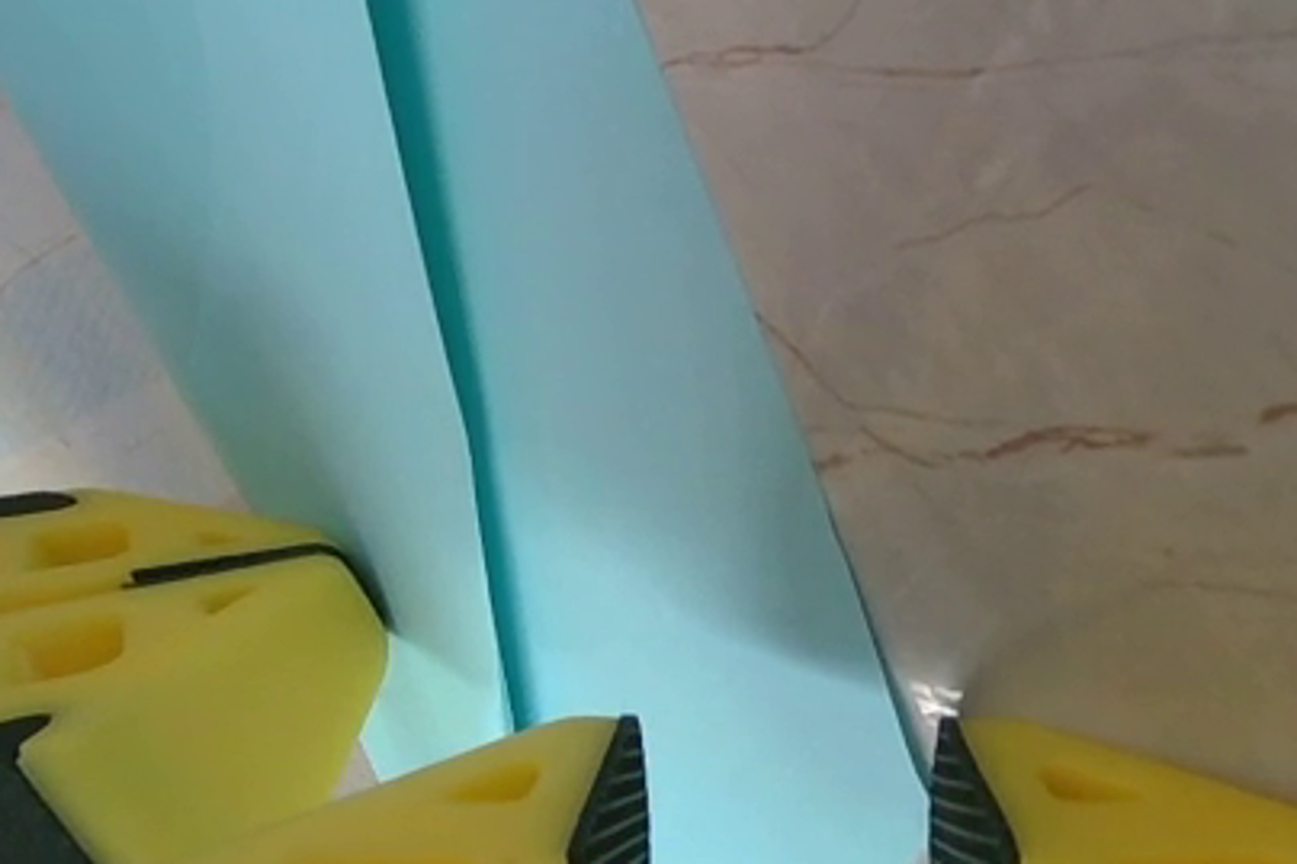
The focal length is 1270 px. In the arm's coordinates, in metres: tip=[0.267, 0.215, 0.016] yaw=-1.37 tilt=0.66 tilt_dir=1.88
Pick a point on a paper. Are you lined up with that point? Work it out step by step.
Paper: pixel (174, 1)
Going straight down, the gripper lands at: (851, 710)
Error right in the picture ≈ -0.072 m
Error up in the picture ≈ 0.045 m
Picture right, in the arm's axes = (cos(yaw), sin(yaw)) = (cos(-1.37), sin(-1.37)) = (0.199, -0.980)
Picture up, in the arm's axes = (-sin(yaw), cos(yaw)) = (0.980, 0.199)
Move = error right · picture right + error up · picture up = -0.072 · (0.199, -0.980) + 0.045 · (0.980, 0.199) = (0.030, 0.080) m
Goal = tip + move = (0.267, 0.215) + (0.030, 0.080) = (0.297, 0.295) m
Length of the move = √(0.030² + 0.080²) = 0.085 m
Lined up (within 0.02 m)? 0.085 ≥ 0.02, so no
